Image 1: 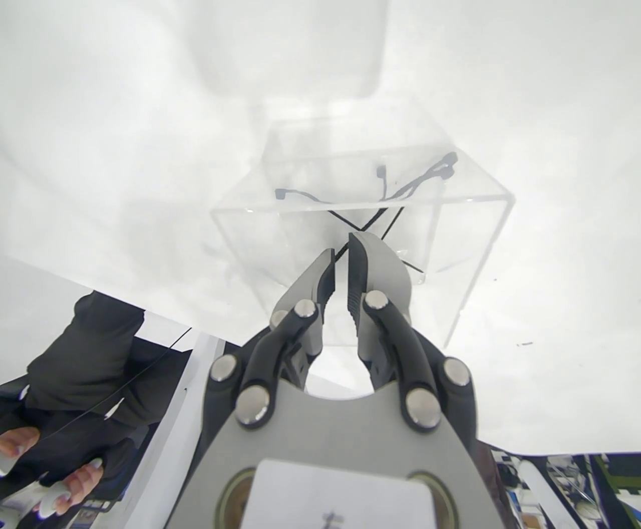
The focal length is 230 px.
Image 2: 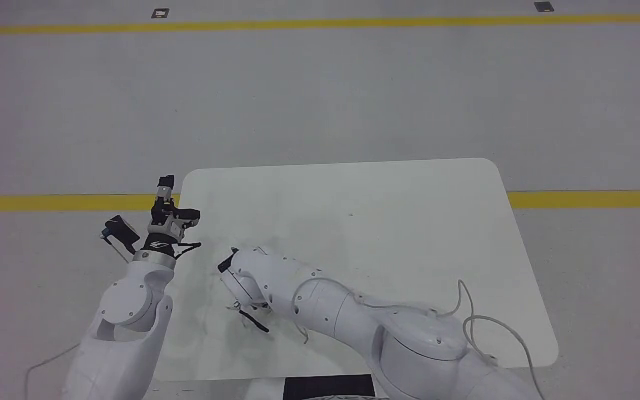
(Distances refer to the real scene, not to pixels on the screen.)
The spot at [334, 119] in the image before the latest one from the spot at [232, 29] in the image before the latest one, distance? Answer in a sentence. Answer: It's about 4.3 centimeters.
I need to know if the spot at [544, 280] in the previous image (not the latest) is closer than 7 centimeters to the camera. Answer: no
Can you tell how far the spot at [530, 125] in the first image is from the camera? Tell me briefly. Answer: 8.8 centimeters, roughly.
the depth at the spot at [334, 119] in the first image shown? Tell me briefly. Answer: 9.1 centimeters.
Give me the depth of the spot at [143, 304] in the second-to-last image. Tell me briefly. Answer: Around 18.7 centimeters.
